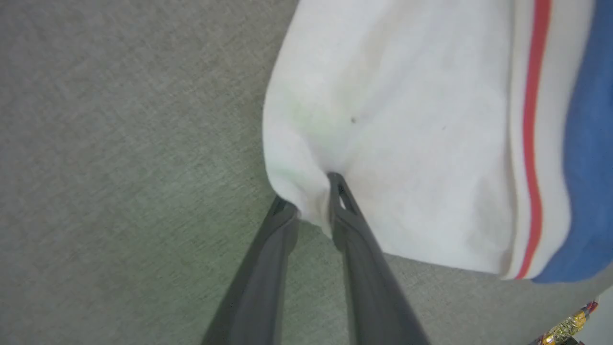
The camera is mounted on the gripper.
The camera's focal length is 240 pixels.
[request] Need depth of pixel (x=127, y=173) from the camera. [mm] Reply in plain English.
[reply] Measured from the camera, pixel (x=127, y=173) is 80 mm away.
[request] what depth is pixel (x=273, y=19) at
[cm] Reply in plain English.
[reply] The camera is separated from pixel (x=273, y=19) by 7.2 cm.
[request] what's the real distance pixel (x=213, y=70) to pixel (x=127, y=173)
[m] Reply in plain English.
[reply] Measured in 3D, the distance from pixel (x=213, y=70) to pixel (x=127, y=173) is 0.047 m.
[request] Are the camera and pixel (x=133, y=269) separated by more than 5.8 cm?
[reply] yes
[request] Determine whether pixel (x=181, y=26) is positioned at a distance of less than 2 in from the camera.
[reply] no
